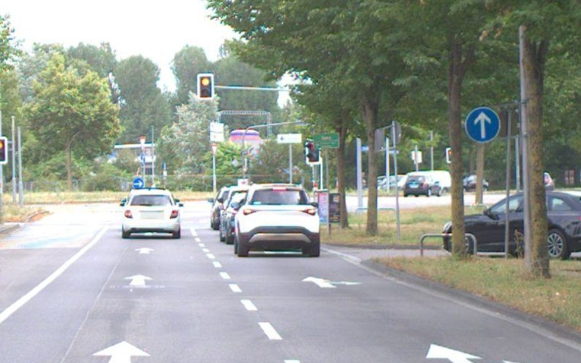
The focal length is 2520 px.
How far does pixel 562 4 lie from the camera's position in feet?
117

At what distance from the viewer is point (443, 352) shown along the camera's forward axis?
2368 cm

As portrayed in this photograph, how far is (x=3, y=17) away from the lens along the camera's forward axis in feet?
220

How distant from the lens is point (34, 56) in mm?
67409
